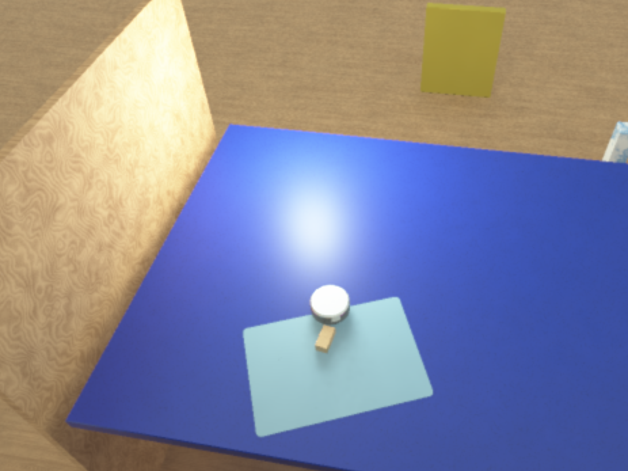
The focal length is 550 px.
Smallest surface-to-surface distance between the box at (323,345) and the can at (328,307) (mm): 11 millimeters
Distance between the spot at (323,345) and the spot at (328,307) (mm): 86 millimeters
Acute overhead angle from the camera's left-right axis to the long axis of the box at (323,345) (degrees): 69 deg
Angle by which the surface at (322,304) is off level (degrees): 1 deg
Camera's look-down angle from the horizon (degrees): 47 deg
